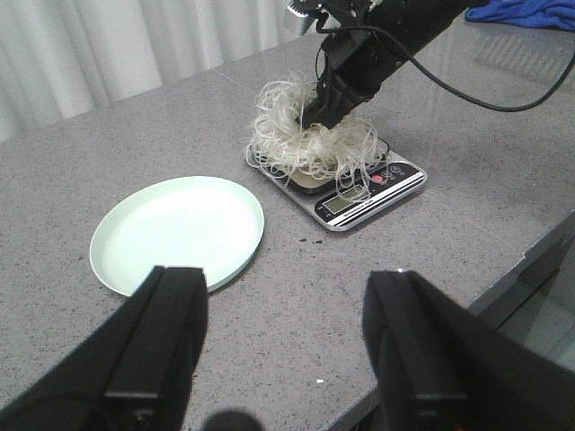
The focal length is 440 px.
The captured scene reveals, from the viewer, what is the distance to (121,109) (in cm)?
74.2

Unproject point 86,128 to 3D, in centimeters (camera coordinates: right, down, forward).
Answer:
(-31.9, -10.6, 70.2)

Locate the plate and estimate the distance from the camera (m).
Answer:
(175, 233), 0.488 m

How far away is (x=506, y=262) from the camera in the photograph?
0.43 metres

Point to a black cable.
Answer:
(485, 104)

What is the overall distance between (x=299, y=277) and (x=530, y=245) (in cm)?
23.4

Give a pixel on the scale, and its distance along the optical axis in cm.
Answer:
[368,192], 49.3 cm

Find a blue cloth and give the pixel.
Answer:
[530, 12]

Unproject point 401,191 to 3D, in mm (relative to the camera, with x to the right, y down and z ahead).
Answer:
(126, -4, 493)

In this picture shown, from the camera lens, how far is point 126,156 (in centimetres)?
63.0

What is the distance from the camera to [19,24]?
0.65 metres

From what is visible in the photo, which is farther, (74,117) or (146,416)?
(74,117)

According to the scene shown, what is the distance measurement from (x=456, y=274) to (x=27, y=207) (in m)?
0.51

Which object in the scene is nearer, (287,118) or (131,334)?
(131,334)

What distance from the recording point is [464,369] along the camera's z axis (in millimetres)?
78

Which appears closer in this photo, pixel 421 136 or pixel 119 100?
pixel 421 136

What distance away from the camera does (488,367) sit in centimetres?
7.2

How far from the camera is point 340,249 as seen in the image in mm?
460

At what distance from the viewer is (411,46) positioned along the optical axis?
0.41 m

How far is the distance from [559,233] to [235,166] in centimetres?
38.7
